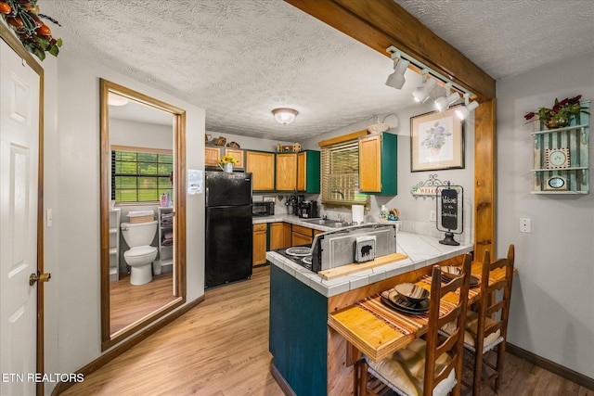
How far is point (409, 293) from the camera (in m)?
1.404
